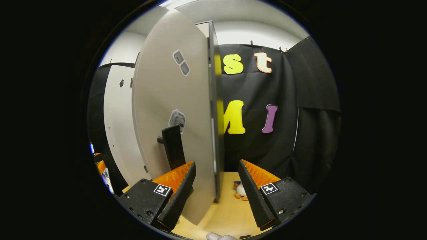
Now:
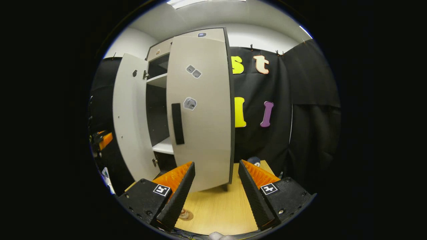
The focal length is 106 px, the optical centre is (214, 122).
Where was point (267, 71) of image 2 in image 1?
[269, 70]
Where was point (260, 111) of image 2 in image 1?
[262, 115]
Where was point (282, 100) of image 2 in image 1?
[287, 102]
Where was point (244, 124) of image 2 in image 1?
[242, 131]
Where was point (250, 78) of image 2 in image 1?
[250, 78]
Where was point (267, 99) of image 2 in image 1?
[270, 101]
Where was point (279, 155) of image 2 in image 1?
[281, 163]
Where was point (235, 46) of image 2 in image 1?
[234, 43]
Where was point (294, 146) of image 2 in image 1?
[298, 153]
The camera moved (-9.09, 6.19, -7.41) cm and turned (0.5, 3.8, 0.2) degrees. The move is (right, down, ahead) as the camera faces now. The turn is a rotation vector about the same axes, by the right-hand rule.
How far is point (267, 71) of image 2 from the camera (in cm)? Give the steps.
Same point in image 1: (269, 70)
Lens distortion: too large to triangulate
Estimated depth ≈ 88.3 cm
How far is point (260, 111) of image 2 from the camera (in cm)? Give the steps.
Same point in image 1: (262, 115)
Lens distortion: small
Without the rotation = (262, 115) rotated by (-0.5, -3.8, -0.2) degrees = (254, 116)
Disparity in x = 254 - 260 = -6 px, too small to triangulate
Estimated depth ≈ 92.7 cm
